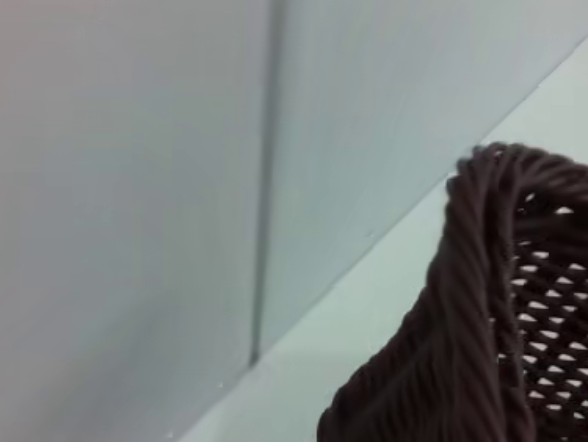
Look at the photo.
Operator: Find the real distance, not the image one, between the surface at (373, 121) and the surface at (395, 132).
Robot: approx 2.6 cm
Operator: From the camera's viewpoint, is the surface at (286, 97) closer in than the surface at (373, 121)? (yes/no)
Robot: yes
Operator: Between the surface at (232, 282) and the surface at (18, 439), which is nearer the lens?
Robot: The surface at (18, 439) is closest.
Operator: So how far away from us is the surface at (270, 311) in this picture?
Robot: That's 40.2 cm.
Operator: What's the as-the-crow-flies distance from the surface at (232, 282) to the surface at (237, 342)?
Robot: About 3.9 cm, straight-line.
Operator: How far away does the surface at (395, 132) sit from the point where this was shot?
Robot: I'd say 41.8 cm.
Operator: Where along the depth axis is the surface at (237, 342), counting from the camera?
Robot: 39.1 cm.
